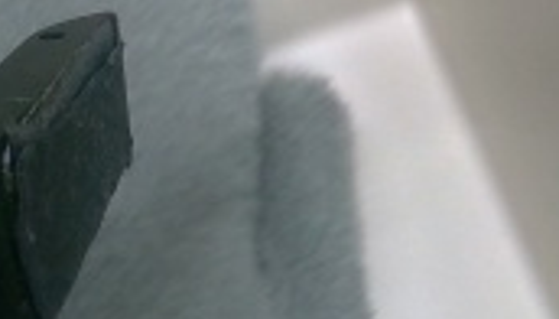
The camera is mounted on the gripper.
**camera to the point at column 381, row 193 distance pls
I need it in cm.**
23.4

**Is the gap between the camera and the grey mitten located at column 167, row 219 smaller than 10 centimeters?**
no

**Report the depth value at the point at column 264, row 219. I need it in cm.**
22.7

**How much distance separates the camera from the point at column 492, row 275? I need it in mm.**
233

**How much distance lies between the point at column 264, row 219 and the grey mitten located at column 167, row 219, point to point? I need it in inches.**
1.2

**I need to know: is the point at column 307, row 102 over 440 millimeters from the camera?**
no

